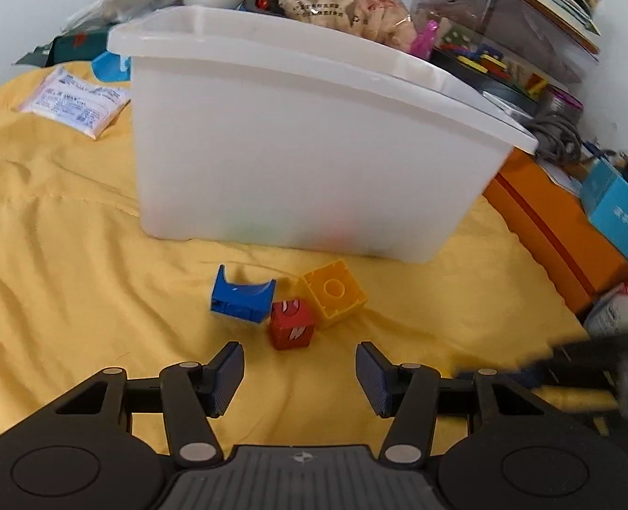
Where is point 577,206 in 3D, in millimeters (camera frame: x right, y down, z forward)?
(300, -60, 311)

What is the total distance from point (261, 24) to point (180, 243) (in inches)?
8.63

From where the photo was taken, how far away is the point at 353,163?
215 mm

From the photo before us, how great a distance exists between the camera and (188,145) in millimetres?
190

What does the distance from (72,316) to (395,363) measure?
201 mm

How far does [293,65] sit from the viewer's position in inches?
6.35

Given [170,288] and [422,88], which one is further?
[170,288]

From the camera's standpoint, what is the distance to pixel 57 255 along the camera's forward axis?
185 millimetres

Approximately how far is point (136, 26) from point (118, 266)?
0.149 metres

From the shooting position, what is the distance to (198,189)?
21.3cm

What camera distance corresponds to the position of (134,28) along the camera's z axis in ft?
0.458

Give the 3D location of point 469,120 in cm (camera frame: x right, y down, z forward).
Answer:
(9.7, -8.5, 19.1)

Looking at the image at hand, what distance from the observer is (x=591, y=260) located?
0.296m

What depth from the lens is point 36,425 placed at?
0.170 feet

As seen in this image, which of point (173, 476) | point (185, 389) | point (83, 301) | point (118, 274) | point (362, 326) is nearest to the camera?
point (173, 476)

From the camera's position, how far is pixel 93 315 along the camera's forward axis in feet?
0.557

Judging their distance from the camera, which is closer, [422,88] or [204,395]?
[204,395]

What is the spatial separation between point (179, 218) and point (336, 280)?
114 mm

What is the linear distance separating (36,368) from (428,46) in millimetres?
578

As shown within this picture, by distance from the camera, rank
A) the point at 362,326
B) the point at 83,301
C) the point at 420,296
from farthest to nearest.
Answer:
the point at 420,296, the point at 362,326, the point at 83,301

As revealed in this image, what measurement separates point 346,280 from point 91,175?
0.232 meters

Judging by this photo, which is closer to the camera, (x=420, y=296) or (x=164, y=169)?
(x=164, y=169)

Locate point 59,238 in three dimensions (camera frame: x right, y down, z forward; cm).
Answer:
(-17.6, -1.4, 19.5)
